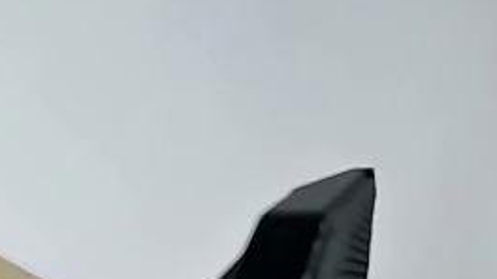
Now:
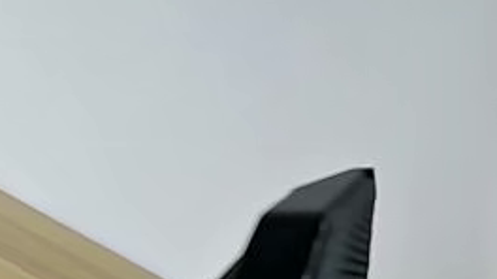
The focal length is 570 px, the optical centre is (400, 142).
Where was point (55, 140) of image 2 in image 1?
[47, 201]
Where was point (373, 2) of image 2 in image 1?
[369, 53]
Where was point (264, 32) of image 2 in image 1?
[260, 86]
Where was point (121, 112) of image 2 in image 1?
[115, 170]
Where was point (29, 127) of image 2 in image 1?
[20, 188]
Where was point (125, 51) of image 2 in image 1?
[119, 109]
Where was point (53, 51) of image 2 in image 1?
[46, 111]
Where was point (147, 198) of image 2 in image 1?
[141, 258]
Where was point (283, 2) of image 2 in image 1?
[278, 56]
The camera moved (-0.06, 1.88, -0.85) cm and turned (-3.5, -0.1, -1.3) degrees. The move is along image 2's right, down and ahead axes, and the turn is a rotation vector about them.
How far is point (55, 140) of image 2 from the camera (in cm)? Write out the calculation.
Match in image 1: (47, 201)
Lens distortion: small
Without the rotation = (47, 201) rotated by (3.5, 0.1, 1.3) degrees = (49, 158)
Disparity in y = 158 - 140 = 18 px
Pixels from centre = 158 - 142 = 16 px
Depth = (focal length * move down - pixels from centre * move ahead) / disparity = (570 * 1.88 - 16 * (-0.85)) / 18 = (1071.6 - (-13.6)) / 18 = 1085.2 / 18 = 60.3 cm
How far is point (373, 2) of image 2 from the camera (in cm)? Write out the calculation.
Match in image 1: (369, 53)
Lens distortion: small
Without the rotation = (369, 53) rotated by (3.5, 0.1, 1.3) degrees = (372, 16)
Disparity in y = 16 - 2 = 14 px
Pixels from centre = 16 - 142 = -126 px
Depth = (focal length * move down - pixels from centre * move ahead) / disparity = (570 * 1.88 - (-126) * (-0.85)) / 14 = (1071.6 - 107.1) / 14 = 964.5 / 14 = 68.9 cm
